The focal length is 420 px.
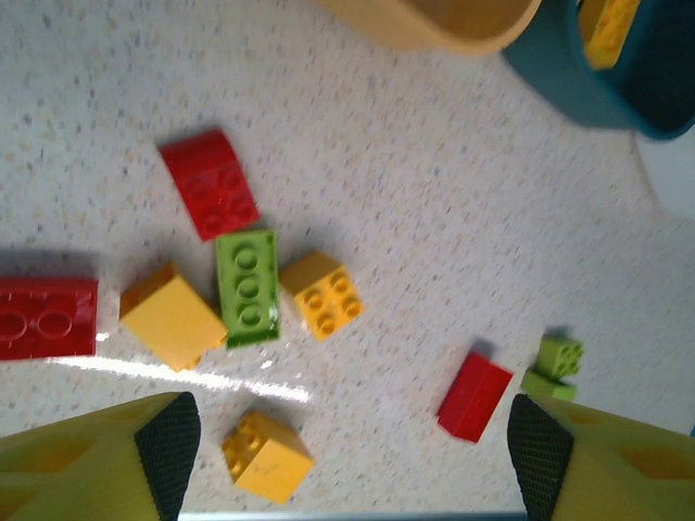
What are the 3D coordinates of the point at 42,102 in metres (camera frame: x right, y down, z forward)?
(-0.130, -0.067, 0.178)

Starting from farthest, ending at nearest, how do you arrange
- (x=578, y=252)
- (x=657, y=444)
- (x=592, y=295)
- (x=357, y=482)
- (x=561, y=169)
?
(x=592, y=295) → (x=578, y=252) → (x=561, y=169) → (x=357, y=482) → (x=657, y=444)

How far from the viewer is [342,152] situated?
0.808 ft

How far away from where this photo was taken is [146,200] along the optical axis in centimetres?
20.5

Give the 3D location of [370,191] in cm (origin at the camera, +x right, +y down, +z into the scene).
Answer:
(1.4, -4.2, 26.1)

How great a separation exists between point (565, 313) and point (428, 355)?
0.15m

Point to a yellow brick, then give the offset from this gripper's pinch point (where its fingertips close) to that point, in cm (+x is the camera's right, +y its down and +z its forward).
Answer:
(266, 456), offset (-4.6, 7.5, 14.1)

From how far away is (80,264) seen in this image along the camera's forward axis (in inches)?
7.81

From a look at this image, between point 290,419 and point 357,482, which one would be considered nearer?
point 290,419

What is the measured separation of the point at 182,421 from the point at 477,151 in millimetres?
263

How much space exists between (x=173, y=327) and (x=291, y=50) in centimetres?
15.2

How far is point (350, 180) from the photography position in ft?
0.83

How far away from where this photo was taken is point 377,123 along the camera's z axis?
0.25 metres

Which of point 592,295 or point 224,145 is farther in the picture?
point 592,295

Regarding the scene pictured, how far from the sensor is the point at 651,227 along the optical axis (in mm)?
412

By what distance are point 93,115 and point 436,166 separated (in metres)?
0.19

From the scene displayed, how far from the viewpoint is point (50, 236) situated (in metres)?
0.19

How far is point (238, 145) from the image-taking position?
0.717ft
